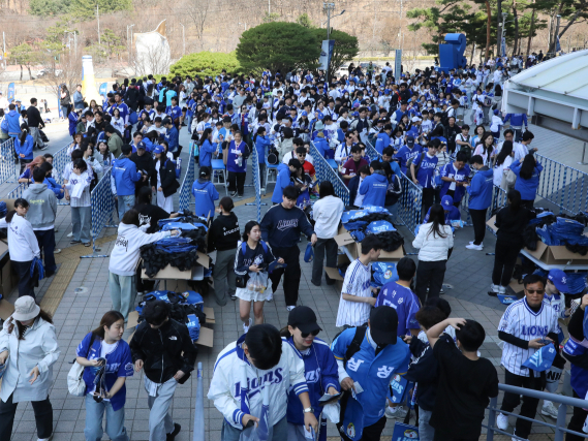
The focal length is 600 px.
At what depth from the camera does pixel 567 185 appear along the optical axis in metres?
13.2

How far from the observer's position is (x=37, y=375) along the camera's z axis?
5.22m

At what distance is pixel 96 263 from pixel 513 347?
6.94m

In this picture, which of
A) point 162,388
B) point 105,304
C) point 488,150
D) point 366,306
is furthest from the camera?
point 488,150

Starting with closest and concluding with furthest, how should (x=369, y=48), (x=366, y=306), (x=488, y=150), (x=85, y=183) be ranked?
(x=366, y=306) < (x=85, y=183) < (x=488, y=150) < (x=369, y=48)

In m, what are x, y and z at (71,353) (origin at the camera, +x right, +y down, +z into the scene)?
(-2.62, 1.57, 7.10)

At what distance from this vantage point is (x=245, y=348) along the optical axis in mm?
3740

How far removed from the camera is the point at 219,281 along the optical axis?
8.40 m

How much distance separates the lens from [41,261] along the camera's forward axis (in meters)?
9.05

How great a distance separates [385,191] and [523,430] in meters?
4.94

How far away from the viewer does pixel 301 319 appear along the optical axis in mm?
3922

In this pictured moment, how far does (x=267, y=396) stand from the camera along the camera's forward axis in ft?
12.6

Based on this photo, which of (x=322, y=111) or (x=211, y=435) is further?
(x=322, y=111)

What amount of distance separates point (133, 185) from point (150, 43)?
31.6m

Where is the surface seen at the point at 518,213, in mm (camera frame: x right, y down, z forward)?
(3232, -104, 8589)

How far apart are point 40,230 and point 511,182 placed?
8.08m

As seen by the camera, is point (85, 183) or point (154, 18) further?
point (154, 18)

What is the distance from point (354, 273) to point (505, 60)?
35.3 m

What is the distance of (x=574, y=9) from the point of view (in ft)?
124

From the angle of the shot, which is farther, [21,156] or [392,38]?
[392,38]

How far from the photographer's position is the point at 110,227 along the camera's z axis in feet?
38.8

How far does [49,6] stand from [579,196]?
3120 inches

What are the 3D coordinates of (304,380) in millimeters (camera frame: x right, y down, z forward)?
(69, 1059, 3958)
